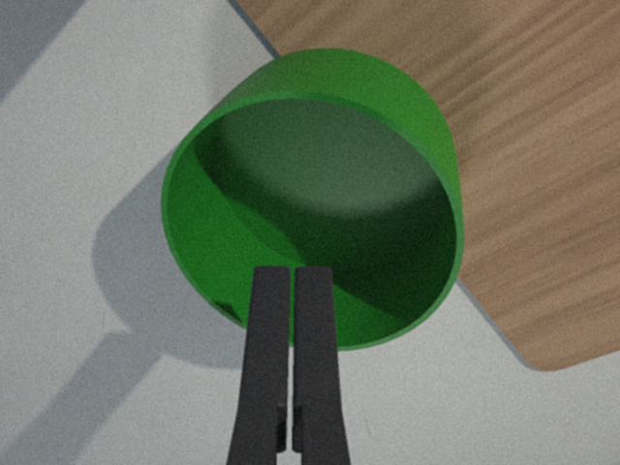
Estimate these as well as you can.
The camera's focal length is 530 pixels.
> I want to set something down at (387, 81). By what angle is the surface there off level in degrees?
89
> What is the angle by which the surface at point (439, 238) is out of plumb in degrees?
2
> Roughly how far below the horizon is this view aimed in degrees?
55
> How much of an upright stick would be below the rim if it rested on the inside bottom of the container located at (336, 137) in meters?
0.04
